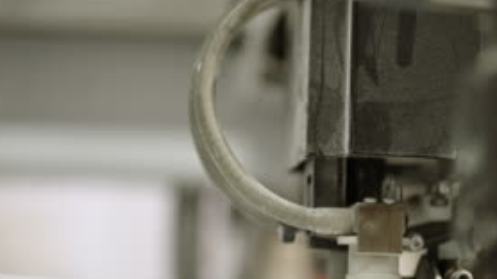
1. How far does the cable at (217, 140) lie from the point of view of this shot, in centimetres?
40.1cm
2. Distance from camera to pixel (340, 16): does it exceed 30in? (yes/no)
no
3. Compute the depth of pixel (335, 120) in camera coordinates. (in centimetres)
39.9cm
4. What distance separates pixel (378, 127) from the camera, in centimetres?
39.3cm
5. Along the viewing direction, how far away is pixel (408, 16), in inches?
15.7in
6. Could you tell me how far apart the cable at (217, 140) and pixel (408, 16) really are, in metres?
0.093m
